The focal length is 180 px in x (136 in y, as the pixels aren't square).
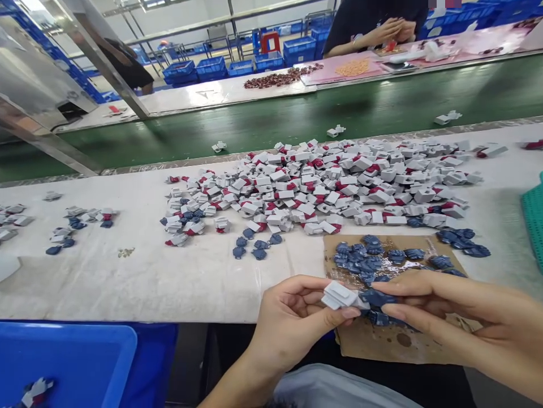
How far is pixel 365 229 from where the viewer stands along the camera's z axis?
0.30 m

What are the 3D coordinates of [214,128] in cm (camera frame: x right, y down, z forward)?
(-22.8, -39.1, 68.8)

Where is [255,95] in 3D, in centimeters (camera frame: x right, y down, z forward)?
(-6.5, -53.9, 67.9)

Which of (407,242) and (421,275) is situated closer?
(421,275)

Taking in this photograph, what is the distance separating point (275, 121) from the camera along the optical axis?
717mm

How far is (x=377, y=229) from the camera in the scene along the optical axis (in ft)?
0.97

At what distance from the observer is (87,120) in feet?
2.60

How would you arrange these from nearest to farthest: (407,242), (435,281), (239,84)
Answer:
(435,281)
(407,242)
(239,84)

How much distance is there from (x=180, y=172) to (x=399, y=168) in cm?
44.7

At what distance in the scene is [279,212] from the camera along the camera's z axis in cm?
28.3

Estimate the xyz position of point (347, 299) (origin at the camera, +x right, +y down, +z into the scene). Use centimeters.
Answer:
(5.9, 9.9, 14.6)

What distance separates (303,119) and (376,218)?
65.0cm

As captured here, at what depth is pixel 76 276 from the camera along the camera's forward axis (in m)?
0.27

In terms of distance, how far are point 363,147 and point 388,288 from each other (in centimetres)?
32.9

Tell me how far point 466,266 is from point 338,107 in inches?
30.49

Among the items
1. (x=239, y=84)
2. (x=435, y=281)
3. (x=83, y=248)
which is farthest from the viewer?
(x=239, y=84)

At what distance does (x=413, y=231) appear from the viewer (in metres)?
0.29

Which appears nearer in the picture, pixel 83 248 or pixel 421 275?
pixel 421 275

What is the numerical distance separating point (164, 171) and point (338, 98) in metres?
0.72

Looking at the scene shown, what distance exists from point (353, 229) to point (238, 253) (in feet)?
0.61

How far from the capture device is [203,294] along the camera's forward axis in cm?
24.0

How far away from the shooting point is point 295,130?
757mm

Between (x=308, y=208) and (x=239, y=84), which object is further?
(x=239, y=84)
